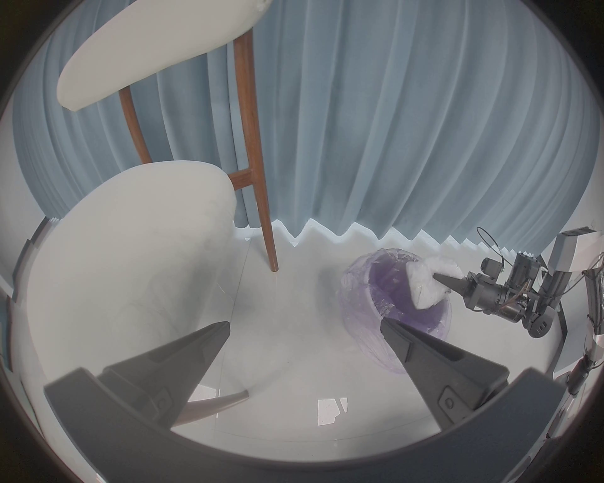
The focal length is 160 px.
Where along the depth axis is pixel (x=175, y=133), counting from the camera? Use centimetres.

about 36.4 centimeters

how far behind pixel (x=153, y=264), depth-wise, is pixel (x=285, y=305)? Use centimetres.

about 41.3 centimeters

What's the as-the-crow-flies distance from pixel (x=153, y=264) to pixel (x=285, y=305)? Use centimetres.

about 45.9 centimeters

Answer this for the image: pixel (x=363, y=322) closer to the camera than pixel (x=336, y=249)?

yes

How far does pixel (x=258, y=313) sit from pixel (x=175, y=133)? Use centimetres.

about 63.0 centimeters

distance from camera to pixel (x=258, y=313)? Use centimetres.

about 48.8 centimeters

